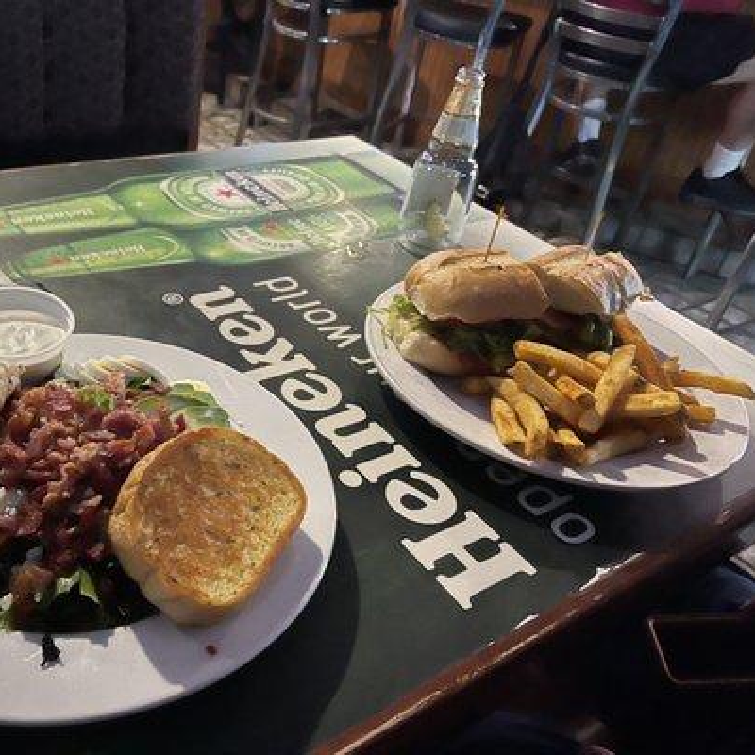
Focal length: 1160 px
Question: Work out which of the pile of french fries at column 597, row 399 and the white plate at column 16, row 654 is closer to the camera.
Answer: white plate

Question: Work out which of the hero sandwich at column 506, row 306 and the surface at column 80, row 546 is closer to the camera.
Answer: surface at column 80, row 546

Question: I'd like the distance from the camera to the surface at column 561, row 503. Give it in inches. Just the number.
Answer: 28.4

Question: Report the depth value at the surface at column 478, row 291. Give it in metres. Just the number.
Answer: 0.791

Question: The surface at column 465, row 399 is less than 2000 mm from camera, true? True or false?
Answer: True

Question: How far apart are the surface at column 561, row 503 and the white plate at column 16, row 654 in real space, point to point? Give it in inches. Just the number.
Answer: 13.8

